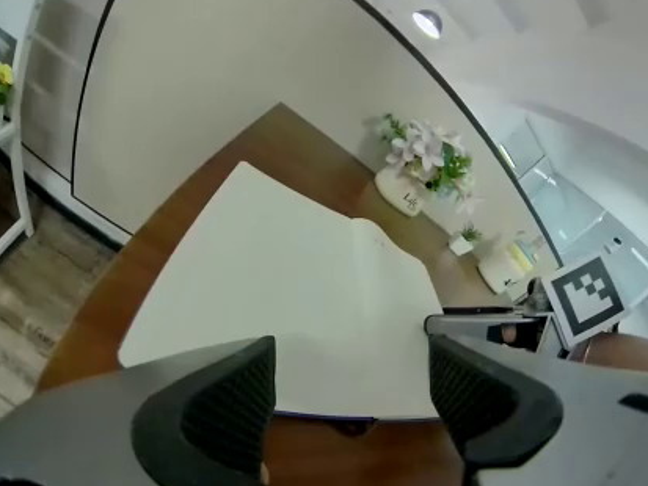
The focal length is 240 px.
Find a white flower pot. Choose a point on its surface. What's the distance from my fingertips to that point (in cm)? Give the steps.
Where the fingertips would meet: pixel (368, 333), depth ≈ 11.0 cm
White flower pot: pixel (405, 193), depth ≈ 47.1 cm
Forward = object depth - fingertip depth = 47.1 - 11.0 = 36.1 cm
Right of the fingertips ≈ 10.0 cm
Down from the fingertips ≈ -11.9 cm
Total distance = sqrt(forward^2 + right^2 + down^2) = sqrt(36.1^2 + 10.0^2 + (-11.9)^2) = 39.3 cm
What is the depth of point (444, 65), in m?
4.139
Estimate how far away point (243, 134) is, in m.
0.273
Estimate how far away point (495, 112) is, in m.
2.940
